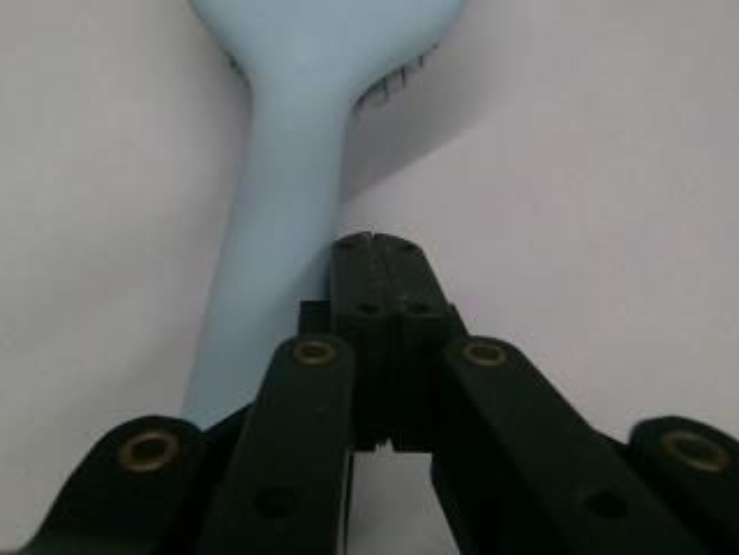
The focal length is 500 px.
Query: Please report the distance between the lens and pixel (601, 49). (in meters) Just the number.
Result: 0.149
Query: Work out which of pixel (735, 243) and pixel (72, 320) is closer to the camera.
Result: pixel (72, 320)
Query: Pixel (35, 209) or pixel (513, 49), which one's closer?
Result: pixel (35, 209)
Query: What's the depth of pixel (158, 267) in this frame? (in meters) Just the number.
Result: 0.121
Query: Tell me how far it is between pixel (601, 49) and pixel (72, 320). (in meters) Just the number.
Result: 0.162
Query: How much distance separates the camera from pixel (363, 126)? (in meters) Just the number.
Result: 0.136
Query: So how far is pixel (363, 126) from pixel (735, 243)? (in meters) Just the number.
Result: 0.102
